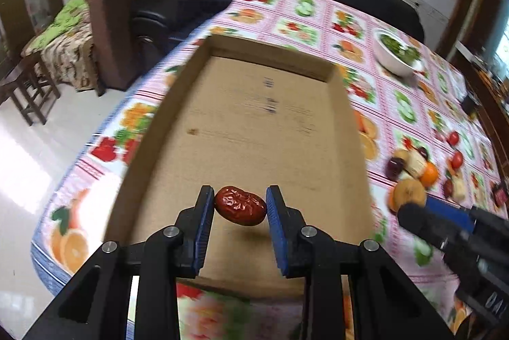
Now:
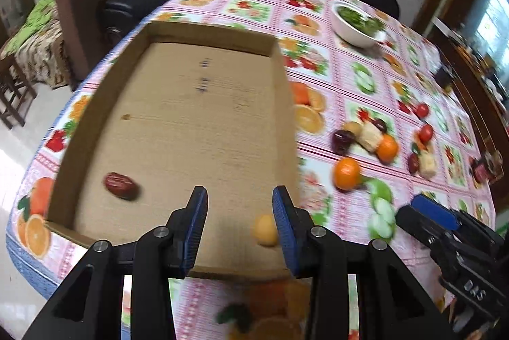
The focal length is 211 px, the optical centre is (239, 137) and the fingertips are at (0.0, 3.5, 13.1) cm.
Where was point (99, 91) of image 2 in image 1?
[165, 101]
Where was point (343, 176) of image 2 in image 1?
[399, 200]
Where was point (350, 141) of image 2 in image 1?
[401, 168]
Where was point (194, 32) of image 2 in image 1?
[252, 50]
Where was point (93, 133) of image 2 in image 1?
[157, 146]
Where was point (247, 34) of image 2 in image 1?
[305, 57]
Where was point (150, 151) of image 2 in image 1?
[218, 168]
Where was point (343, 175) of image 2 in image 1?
[399, 199]
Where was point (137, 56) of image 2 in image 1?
[198, 68]
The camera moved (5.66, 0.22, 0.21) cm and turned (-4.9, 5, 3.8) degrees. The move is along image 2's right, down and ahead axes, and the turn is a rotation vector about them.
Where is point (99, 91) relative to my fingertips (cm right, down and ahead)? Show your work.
In image 1: (165, 101)
Lens distortion: too large to triangulate
Depth ~ 19.0 cm
Right of the camera ~ -15.4 cm
Down from the camera ~ -5.1 cm
Offset = (right, down, depth) - fingertips = (-15.4, -5.1, 19.0) - (0.0, 3.5, 13.1) = (-15.4, -8.6, 5.9) cm
Between the fingers? no
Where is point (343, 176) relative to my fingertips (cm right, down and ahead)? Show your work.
In image 1: (399, 200)
Lens distortion: too large to triangulate
Depth ~ 19.0 cm
Right of the camera ~ 10.4 cm
Down from the camera ~ 4.0 cm
Offset = (right, down, depth) - fingertips = (10.4, 4.0, 19.0) - (0.0, 3.5, 13.1) = (10.4, 0.5, 5.9) cm
Between the fingers? no
